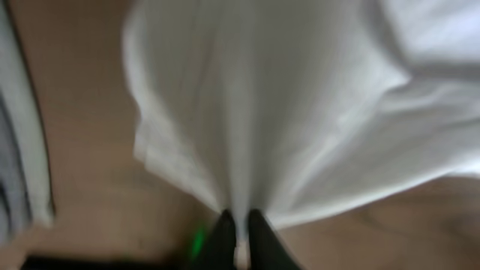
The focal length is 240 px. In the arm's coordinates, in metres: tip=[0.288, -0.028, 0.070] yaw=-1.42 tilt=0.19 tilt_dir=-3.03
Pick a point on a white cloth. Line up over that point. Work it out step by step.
White cloth: pixel (307, 97)
Where the gripper would land: (242, 110)
Gap right in the picture ~ 0.042 m
Gap up in the picture ~ 0.011 m
Picture right, in the arm's axes = (cos(yaw), sin(yaw)) = (cos(-1.42), sin(-1.42)) = (0.150, -0.989)
Picture up, in the arm's axes = (-sin(yaw), cos(yaw)) = (0.989, 0.150)
Move = gap right * picture right + gap up * picture up = 0.042 * (0.150, -0.989) + 0.011 * (0.989, 0.150) = (0.017, -0.040) m
New position = tip + move = (0.288, -0.028) + (0.017, -0.040) = (0.305, -0.068) m
Distance to move = sqrt(0.017**2 + (-0.040)**2) = 0.043 m
Lined up before moving (within 0.02 m)? 0.043 >= 0.02, so no
